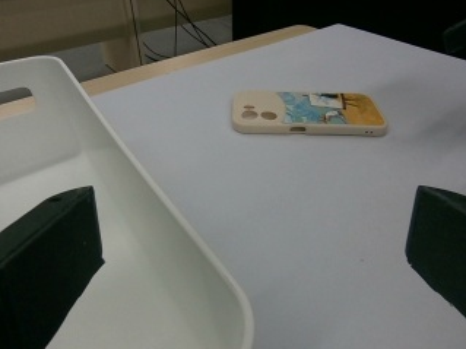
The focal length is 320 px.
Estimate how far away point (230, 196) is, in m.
0.271
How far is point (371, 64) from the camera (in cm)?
49.1
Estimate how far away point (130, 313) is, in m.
0.194
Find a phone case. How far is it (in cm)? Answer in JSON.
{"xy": [269, 111], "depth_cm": 35.5}
